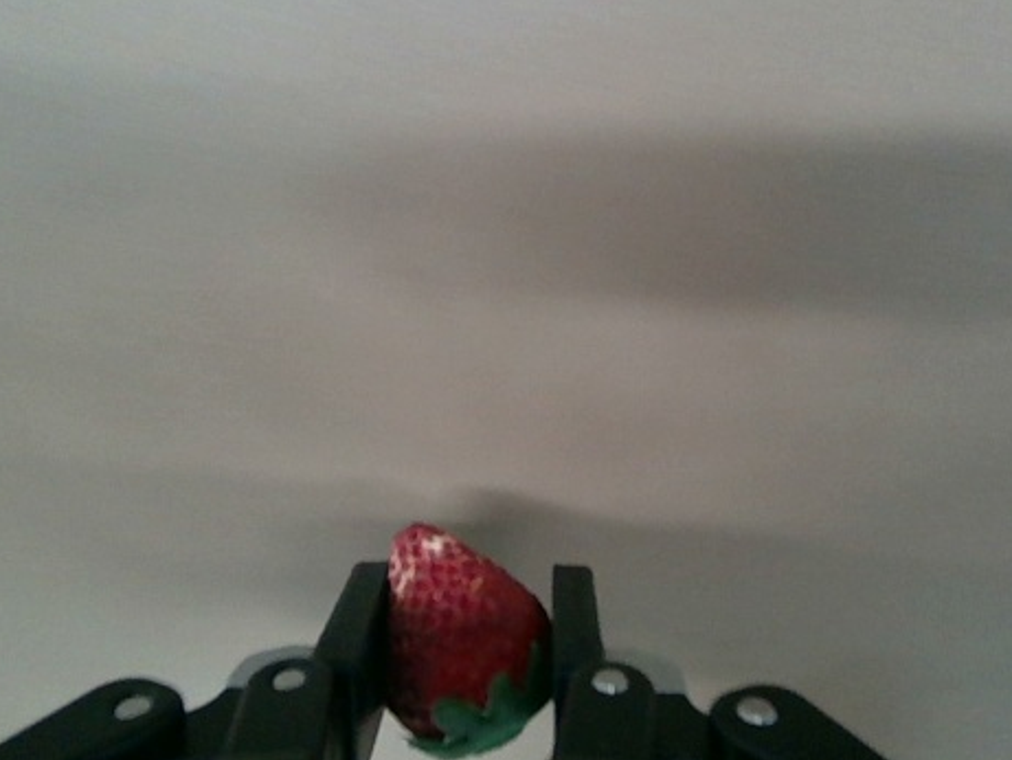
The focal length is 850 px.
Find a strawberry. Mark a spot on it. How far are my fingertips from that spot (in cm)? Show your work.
Where the fingertips would meet: at (476, 616), depth ≈ 16.4 cm
Strawberry: at (459, 635), depth ≈ 13.5 cm
Ahead = object depth - fingertip depth = 13.5 - 16.4 = -2.9 cm
Right of the fingertips ≈ -0.1 cm
Down from the fingertips ≈ -0.7 cm
Distance = √(ahead² + right² + down²) = √((-2.9)² + (-0.1)² + (-0.7)²) = 3.0 cm
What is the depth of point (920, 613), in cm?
17.1
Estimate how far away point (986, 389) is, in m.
0.155
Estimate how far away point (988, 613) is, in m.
0.170
